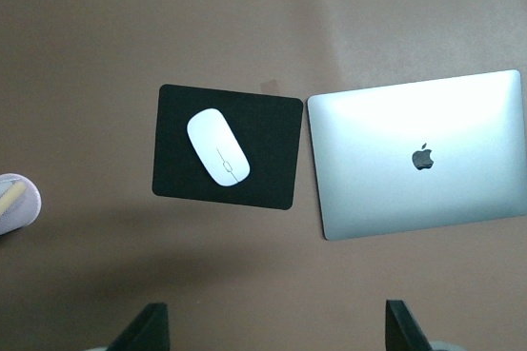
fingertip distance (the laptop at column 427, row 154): 41.5cm
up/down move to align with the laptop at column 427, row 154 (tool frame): up: 5.3cm
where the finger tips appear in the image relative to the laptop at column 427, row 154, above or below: below
